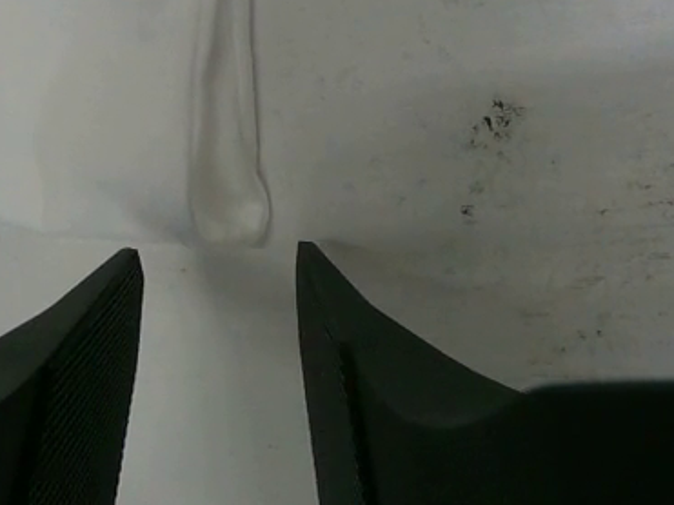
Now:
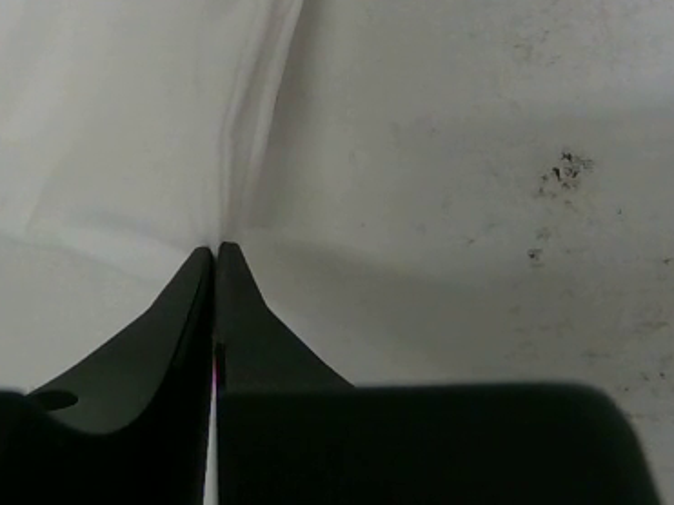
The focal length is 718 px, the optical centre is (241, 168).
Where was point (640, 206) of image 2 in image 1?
[574, 154]
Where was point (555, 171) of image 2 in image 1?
[486, 121]
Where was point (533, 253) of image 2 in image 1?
[465, 209]
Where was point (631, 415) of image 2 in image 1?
[568, 375]
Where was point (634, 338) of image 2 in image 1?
[571, 295]
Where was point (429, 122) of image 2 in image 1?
[355, 73]
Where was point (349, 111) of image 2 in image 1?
[272, 65]
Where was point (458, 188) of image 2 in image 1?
[387, 142]
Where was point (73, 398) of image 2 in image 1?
on the gripper
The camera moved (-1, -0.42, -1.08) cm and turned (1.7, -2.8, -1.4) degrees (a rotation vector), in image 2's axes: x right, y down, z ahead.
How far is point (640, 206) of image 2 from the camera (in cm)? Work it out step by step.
In image 1: (574, 154)
Lens distortion: small
Without the rotation = (574, 154) rotated by (-1.7, 2.8, 1.4) degrees = (618, 184)
Disparity in x = 618 - 640 = -22 px
Pixels from centre = 618 - 241 = 377 px
Depth = (focal length * move right - pixels from centre * move ahead) / disparity = (718 * (-1) - 377 * (-1.08)) / (-22) = (-718 - (-407.16)) / (-22) = -310.84 / (-22) = 14.1 cm
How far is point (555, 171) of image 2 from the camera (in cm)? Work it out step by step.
In image 1: (486, 121)
Lens distortion: small
Without the rotation = (486, 121) rotated by (-1.7, 2.8, 1.4) degrees = (526, 148)
Disparity in x = 526 - 555 = -29 px
Pixels from centre = 526 - 241 = 285 px
Depth = (focal length * move right - pixels from centre * move ahead) / disparity = (718 * (-1) - 285 * (-1.08)) / (-29) = (-718 - (-307.8)) / (-29) = -410.2 / (-29) = 14.1 cm
